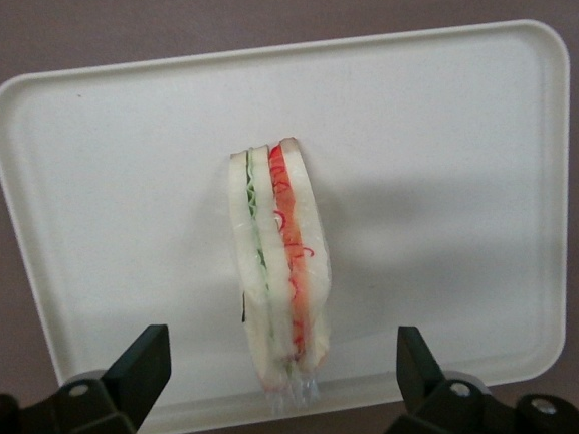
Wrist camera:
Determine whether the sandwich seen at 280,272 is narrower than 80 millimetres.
Yes.
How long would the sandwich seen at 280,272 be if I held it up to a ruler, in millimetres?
Roughly 145 millimetres.
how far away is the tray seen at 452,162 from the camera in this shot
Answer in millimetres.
Roughly 278 millimetres.
